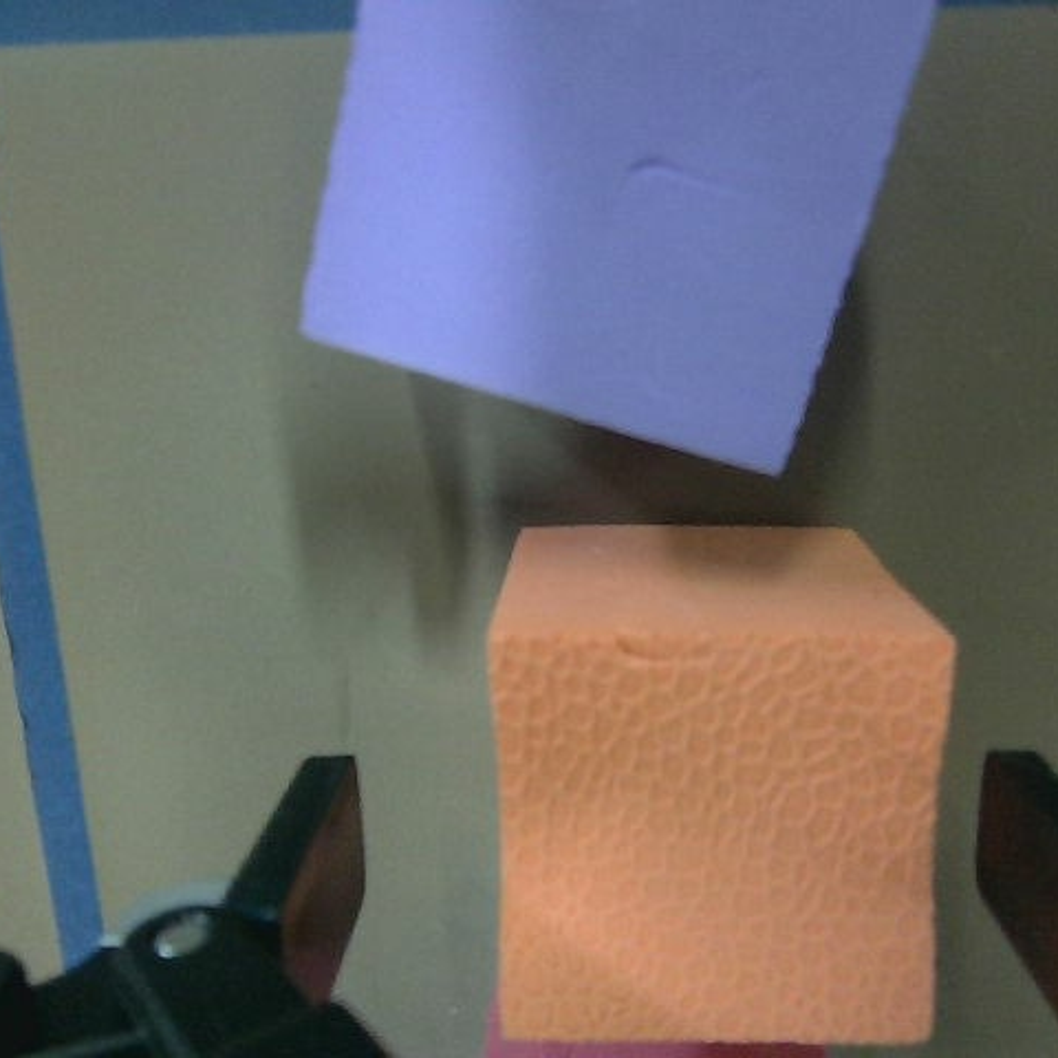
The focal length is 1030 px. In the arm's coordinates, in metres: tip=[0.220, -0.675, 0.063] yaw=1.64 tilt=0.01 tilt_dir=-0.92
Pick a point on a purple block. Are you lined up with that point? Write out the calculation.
Purple block: pixel (600, 203)
Where the gripper would land: (669, 776)
Gap right in the picture ≈ -0.008 m
Gap up in the picture ≈ 0.082 m
Picture right, in the arm's axes = (cos(yaw), sin(yaw)) = (cos(1.64), sin(1.64)) = (-0.069, 0.998)
Picture up, in the arm's axes = (-sin(yaw), cos(yaw)) = (-0.998, -0.069)
Move = gap right × picture right + gap up × picture up = -0.008 × (-0.069, 0.998) + 0.082 × (-0.998, -0.069) = (-0.081, -0.014) m
New position = tip + move = (0.220, -0.675) + (-0.081, -0.014) = (0.139, -0.689) m
Length of the move = √((-0.081)² + (-0.014)²) = 0.082 m
Lined up (within 0.02 m)? 0.082 ≥ 0.02, so no
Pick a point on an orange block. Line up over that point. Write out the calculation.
Orange block: pixel (721, 699)
Where the gripper would land: (669, 776)
Gap right in the picture ≈ 0.006 m
Gap up in the picture ≈ 0.022 m
Picture right, in the arm's axes = (cos(yaw), sin(yaw)) = (cos(1.64), sin(1.64)) = (-0.069, 0.998)
Picture up, in the arm's axes = (-sin(yaw), cos(yaw)) = (-0.998, -0.069)
Move = gap right × picture right + gap up × picture up = 0.006 × (-0.069, 0.998) + 0.022 × (-0.998, -0.069) = (-0.022, 0.004) m
New position = tip + move = (0.220, -0.675) + (-0.022, 0.004) = (0.198, -0.671) m
Length of the move = √((-0.022)² + 0.004²) = 0.022 m
Lined up already (within 0.02 m)? 0.022 ≥ 0.02, so no
